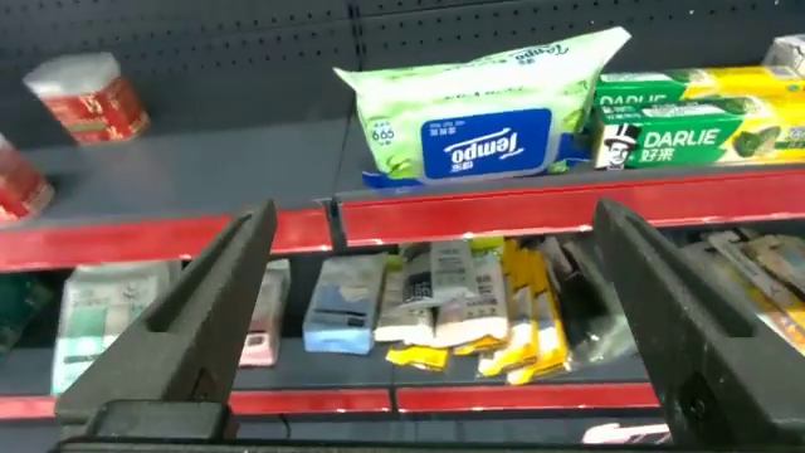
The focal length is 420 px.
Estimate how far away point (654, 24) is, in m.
0.540
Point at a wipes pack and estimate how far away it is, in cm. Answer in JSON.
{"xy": [466, 120], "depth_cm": 28.8}
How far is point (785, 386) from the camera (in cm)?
6.8
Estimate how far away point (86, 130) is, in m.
0.487
